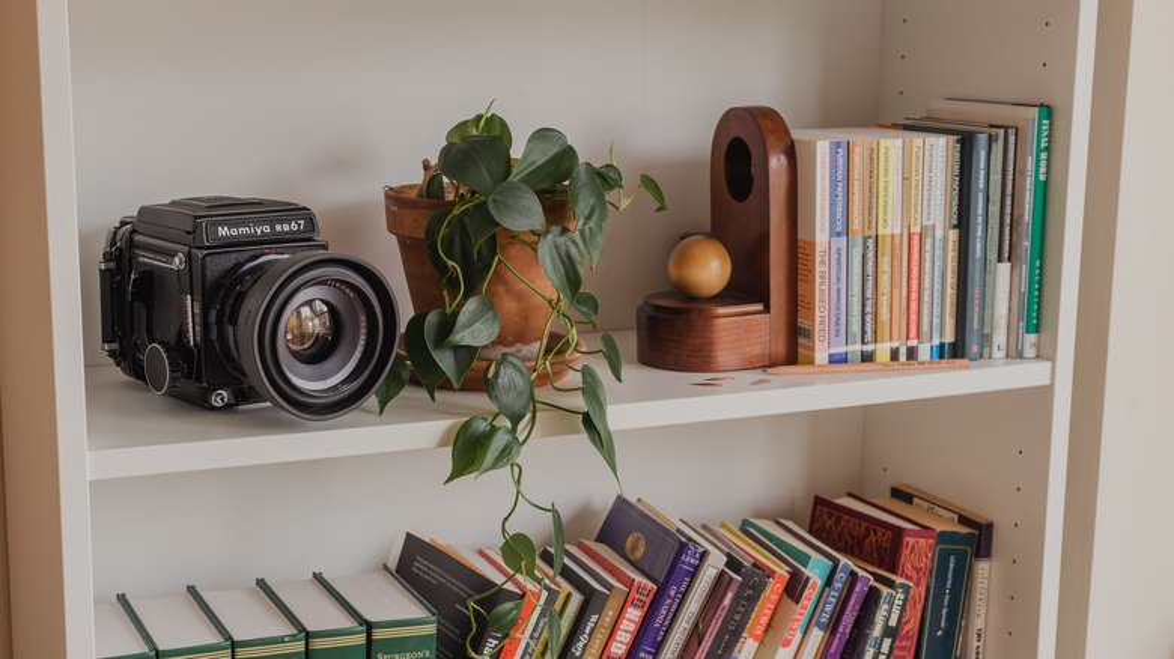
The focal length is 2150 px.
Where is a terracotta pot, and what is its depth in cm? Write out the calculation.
Position in the image: (500, 285)
Edge pixels: (384, 208), (550, 309)
Size in the image = √((550 - 384)² + (309 - 208)²) = 194 px
Physical size ≈ 13.2 cm
Depth = focal length · physical size / size in the image = 2150 · 13.2 / 194 = 146.3 cm
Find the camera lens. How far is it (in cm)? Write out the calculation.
Position in the image: (315, 331)
Edge pixels: (240, 286), (386, 375)
Size in the image = √((386 - 240)² + (375 - 286)²) = 171 px
Physical size ≈ 10.9 cm
Depth = focal length · physical size / size in the image = 2150 · 10.9 / 171 = 137.0 cm
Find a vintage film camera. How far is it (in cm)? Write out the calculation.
Position in the image: (244, 309)
Edge pixels: (100, 267), (395, 351)
Size in the image = √((395 - 100)² + (351 - 267)²) = 307 px
Physical size ≈ 19.7 cm
Depth = focal length · physical size / size in the image = 2150 · 19.7 / 307 = 138.0 cm
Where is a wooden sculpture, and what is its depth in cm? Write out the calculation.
Position in the image: (751, 258)
Edge pixels: (709, 369), (772, 110)
Size in the image = √((772 - 709)² + (369 - 110)²) = 267 px
Physical size ≈ 19.4 cm
Depth = focal length · physical size / size in the image = 2150 · 19.4 / 267 = 156.2 cm
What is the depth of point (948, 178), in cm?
158.3
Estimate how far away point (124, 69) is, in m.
1.501
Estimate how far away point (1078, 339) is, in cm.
166.3
